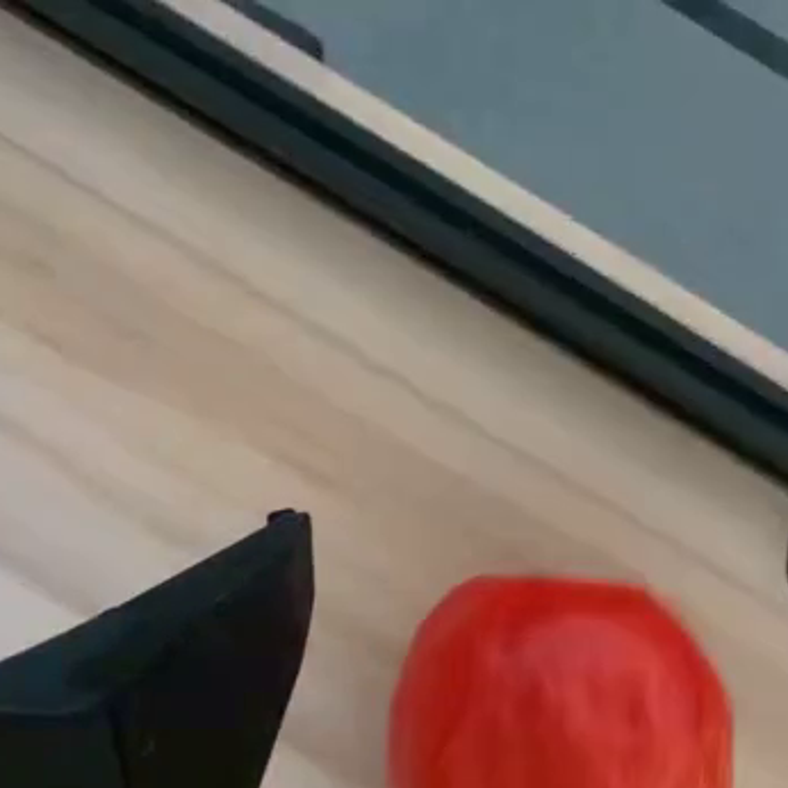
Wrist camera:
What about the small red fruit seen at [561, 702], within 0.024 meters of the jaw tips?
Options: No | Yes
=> No
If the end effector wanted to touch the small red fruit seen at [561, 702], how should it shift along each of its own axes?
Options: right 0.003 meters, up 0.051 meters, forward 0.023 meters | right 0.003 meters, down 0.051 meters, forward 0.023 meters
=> right 0.003 meters, down 0.051 meters, forward 0.023 meters
